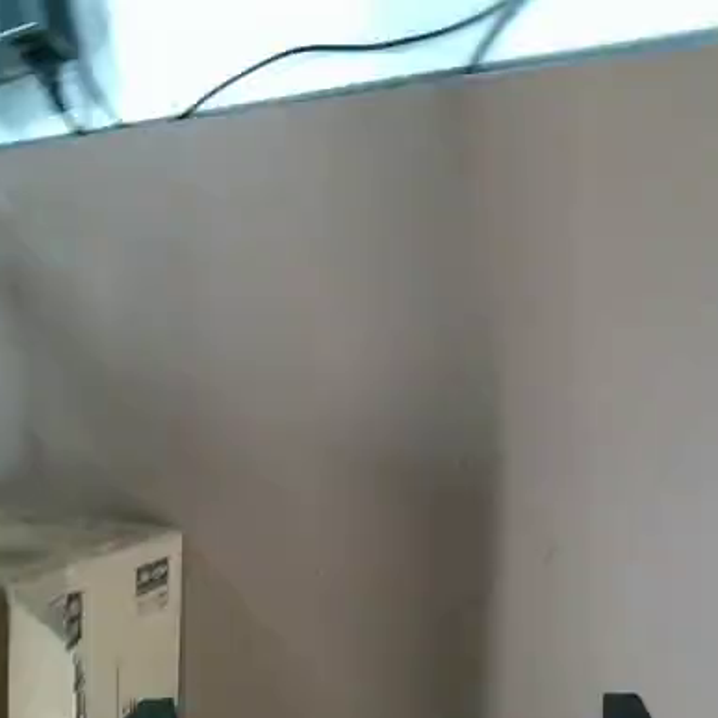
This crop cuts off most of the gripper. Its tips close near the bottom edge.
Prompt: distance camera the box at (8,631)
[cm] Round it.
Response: 44 cm

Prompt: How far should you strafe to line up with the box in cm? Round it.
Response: 26 cm to the left

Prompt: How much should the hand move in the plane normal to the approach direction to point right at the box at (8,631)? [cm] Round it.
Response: 26 cm to the left, then 9 cm down

